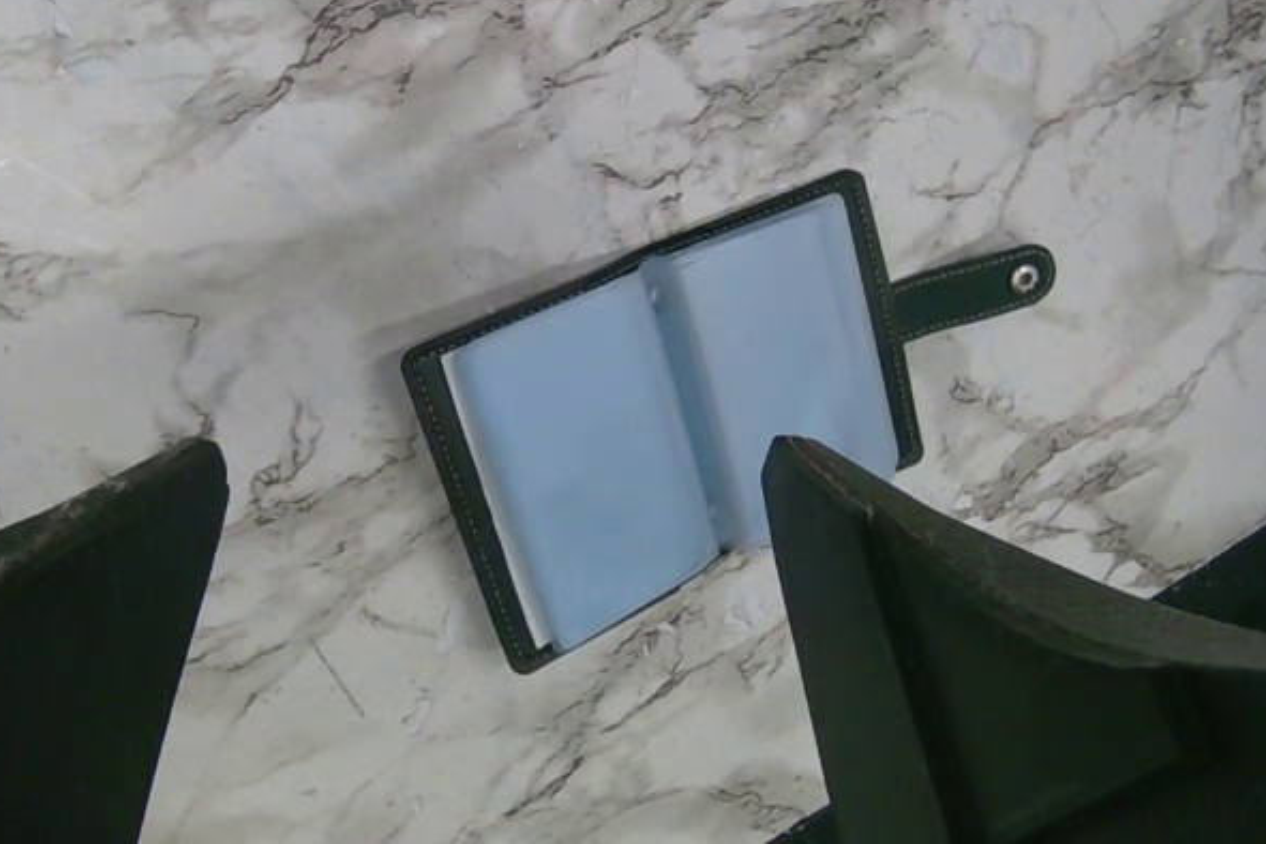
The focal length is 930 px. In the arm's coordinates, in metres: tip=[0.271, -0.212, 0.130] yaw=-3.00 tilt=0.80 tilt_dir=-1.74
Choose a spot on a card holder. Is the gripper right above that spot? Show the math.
Card holder: at (607, 399)
Going straight down, the gripper lands at: (398, 368)
Offset right in the image ~ 0.060 m
Offset up in the image ~ -0.012 m
Image right, in the arm's axes = (cos(yaw), sin(yaw)) = (cos(-3.00), sin(-3.00)) = (-0.990, -0.141)
Image up, in the arm's axes = (-sin(yaw), cos(yaw)) = (0.141, -0.990)
Move = offset right * image right + offset up * image up = 0.060 * (-0.990, -0.141) + (-0.012) * (0.141, -0.990) = (-0.061, 0.003) m
Goal = tip + move = (0.271, -0.212) + (-0.061, 0.003) = (0.210, -0.209) m
Length of the move = sqrt((-0.061)**2 + 0.003**2) = 0.061 m
Lined up (within 0.02 m)? 0.061 >= 0.02, so no
